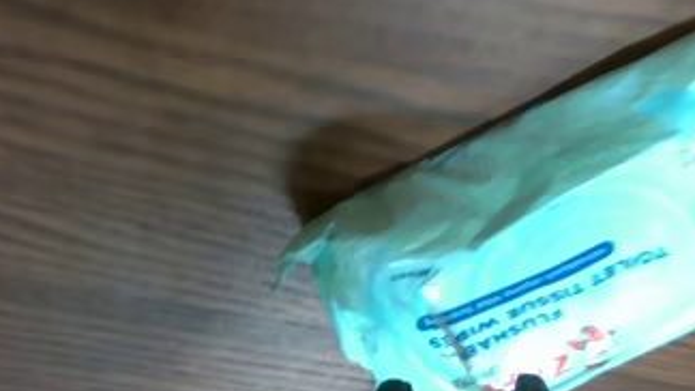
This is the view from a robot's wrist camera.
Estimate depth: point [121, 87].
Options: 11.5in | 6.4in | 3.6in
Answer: 6.4in
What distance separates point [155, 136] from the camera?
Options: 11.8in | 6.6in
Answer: 6.6in
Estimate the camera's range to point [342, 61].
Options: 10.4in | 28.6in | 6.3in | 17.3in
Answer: 6.3in
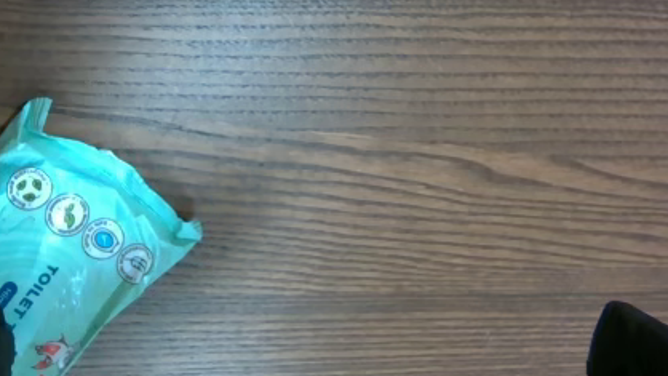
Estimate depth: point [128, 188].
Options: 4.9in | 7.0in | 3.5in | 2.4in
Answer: 7.0in
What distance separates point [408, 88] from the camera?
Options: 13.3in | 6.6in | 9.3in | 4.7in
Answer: 9.3in
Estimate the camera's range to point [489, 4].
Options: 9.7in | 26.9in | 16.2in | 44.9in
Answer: 9.7in
